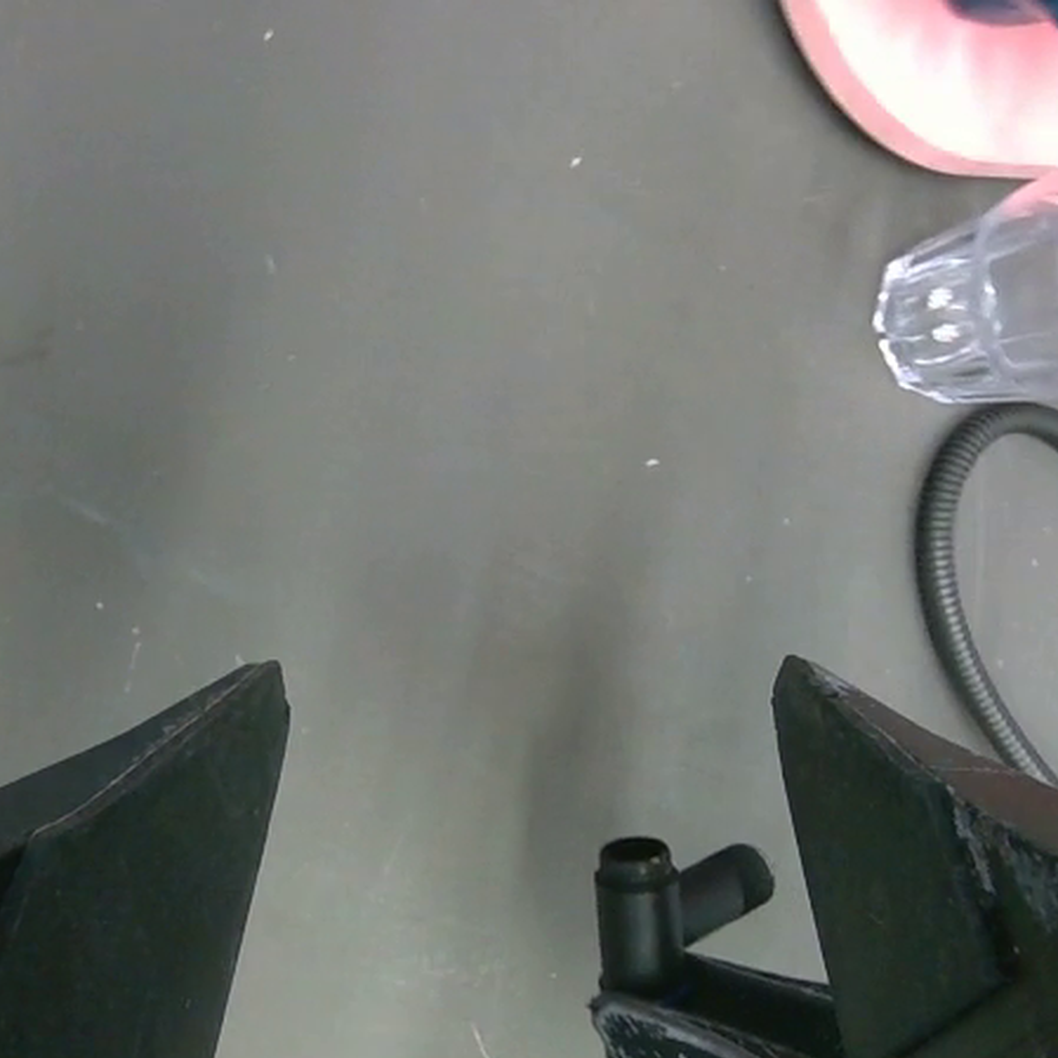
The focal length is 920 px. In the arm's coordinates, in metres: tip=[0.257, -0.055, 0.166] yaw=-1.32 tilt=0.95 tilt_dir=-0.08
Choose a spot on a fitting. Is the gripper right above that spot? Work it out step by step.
Fitting: pixel (663, 908)
Spot straight below the gripper: (331, 630)
Offset right in the image ~ 0.073 m
Offset up in the image ~ -0.073 m
Image right, in the arm's axes = (cos(yaw), sin(yaw)) = (cos(-1.32), sin(-1.32)) = (0.248, -0.969)
Image up, in the arm's axes = (-sin(yaw), cos(yaw)) = (0.969, 0.248)
Move = offset right * image right + offset up * image up = 0.073 * (0.248, -0.969) + (-0.073) * (0.969, 0.248) = (-0.053, -0.089) m
Goal = tip + move = (0.257, -0.055) + (-0.053, -0.089) = (0.204, -0.144) m
Distance to move = sqrt((-0.053)**2 + (-0.089)**2) = 0.104 m
Lined up (within 0.02 m)? 0.104 >= 0.02, so no
